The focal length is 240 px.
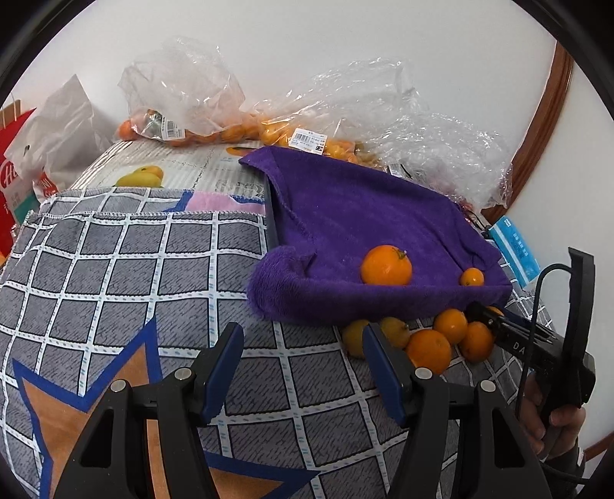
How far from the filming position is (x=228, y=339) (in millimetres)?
94

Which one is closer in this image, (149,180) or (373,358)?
(373,358)

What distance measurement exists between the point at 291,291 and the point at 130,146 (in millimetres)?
339

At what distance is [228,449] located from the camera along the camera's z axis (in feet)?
0.29

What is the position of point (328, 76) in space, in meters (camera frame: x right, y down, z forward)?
(0.040, -0.302, 0.285)

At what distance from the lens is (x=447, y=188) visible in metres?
0.37

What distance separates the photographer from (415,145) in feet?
1.10

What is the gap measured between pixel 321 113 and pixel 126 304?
0.38 meters

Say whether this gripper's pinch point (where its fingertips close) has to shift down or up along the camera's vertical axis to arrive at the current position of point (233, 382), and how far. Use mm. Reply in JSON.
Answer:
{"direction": "down", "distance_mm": 30}

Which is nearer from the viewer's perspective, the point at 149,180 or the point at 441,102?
the point at 149,180

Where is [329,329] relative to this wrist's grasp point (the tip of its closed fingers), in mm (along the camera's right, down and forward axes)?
(19, 9, 29)

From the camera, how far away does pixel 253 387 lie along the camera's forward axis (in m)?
0.12

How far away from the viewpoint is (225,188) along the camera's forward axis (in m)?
0.24

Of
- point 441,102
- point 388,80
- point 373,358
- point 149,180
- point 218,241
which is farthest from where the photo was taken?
point 441,102

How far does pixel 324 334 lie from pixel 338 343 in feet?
0.04

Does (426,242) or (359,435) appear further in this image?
(426,242)

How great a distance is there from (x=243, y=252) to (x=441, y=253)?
9.75 inches

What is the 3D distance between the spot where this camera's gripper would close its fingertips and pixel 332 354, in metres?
0.03

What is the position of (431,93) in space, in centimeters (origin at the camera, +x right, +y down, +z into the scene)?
(27.4, -36.9, 34.8)

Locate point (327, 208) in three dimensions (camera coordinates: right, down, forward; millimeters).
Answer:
(26, -64, 255)

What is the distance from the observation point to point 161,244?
0.16m

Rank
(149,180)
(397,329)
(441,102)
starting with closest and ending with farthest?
(397,329)
(149,180)
(441,102)

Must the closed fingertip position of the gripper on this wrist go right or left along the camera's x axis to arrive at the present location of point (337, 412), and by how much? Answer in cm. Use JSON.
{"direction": "right", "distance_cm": 2.1}

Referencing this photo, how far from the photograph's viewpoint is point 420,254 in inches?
10.08

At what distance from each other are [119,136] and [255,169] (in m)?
0.25

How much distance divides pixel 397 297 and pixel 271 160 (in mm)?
181

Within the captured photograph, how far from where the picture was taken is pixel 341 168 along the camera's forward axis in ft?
0.96
